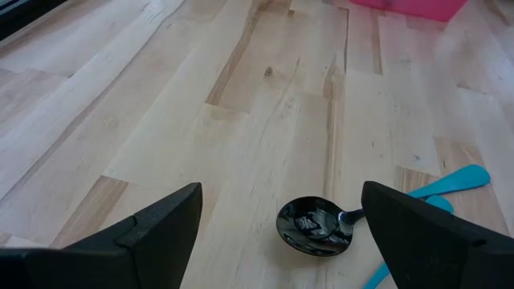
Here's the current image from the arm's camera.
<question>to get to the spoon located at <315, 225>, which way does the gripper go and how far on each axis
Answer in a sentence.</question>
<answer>In the end effector's own frame, reaching the spoon located at <315, 225> takes a move of 0.9 in to the right, 1.7 in down and 1.4 in forward.</answer>
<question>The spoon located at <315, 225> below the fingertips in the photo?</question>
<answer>Yes.</answer>
